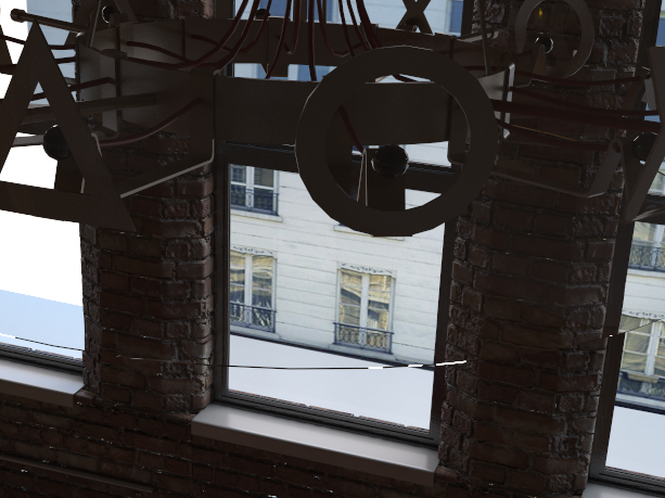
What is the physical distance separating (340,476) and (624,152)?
3.17 meters

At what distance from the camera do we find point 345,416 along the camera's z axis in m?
3.66

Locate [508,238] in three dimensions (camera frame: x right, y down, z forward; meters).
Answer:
(0.09, -0.01, 0.50)

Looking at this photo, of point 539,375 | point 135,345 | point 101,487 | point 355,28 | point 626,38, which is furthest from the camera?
point 101,487

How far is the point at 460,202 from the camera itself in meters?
0.49

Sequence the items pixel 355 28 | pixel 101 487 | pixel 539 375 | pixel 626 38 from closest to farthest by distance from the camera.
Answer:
pixel 355 28 < pixel 626 38 < pixel 539 375 < pixel 101 487

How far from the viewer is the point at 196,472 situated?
12.4ft

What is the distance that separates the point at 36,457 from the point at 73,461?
175 millimetres

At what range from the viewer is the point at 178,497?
3837 mm

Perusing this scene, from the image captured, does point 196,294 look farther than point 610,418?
No

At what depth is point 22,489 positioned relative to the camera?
4.12 metres

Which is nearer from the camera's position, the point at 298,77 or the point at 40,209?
the point at 298,77

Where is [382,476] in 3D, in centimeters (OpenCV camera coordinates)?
(18, 82, 348)

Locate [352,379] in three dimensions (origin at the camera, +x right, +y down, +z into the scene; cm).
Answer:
(7, 49, 360)

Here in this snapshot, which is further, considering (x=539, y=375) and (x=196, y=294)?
(x=539, y=375)

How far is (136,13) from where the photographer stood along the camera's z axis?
1.50ft

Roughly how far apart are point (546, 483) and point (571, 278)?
9.57 feet

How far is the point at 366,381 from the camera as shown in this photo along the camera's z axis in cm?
359

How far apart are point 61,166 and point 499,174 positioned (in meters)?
0.22

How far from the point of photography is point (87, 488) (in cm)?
399

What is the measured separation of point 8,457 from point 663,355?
2.64 metres

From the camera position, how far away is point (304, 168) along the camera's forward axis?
47 centimetres

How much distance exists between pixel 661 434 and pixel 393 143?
10.0 feet
